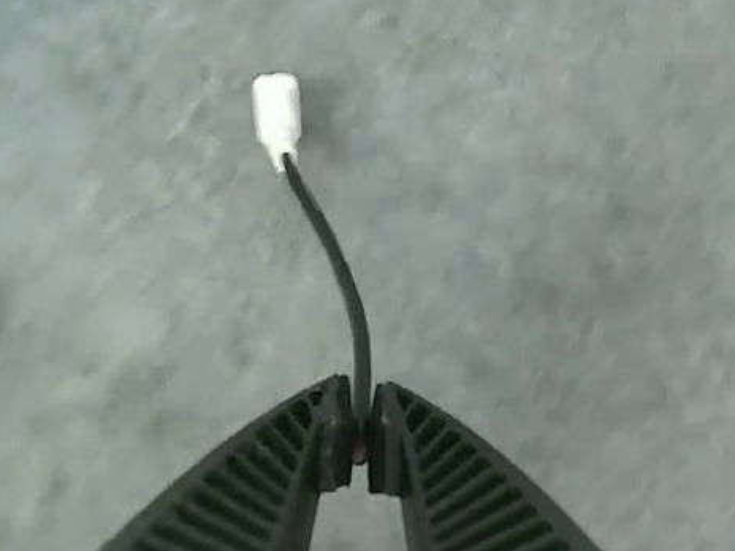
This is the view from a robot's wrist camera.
What's nearer the camera in this picture, the surface at (593, 458) or the plug near (276, 114)?
(a) the plug near (276, 114)
(b) the surface at (593, 458)
Answer: (a)
Is the surface at (555, 361) in excess of 0.58 m from the lens?
(a) No
(b) Yes
Answer: (a)
between the surface at (561, 480) and the surface at (76, 396) which is further from camera
(a) the surface at (76, 396)
(b) the surface at (561, 480)
Answer: (b)
From where the camera stands, is the surface at (263, 11) or the surface at (688, 182) closer?
(a) the surface at (263, 11)
(b) the surface at (688, 182)
Answer: (a)
What depth does the camera see the surface at (97, 62) at?
(a) 0.393 m
(b) 0.165 m
(c) 0.255 m
Answer: (c)
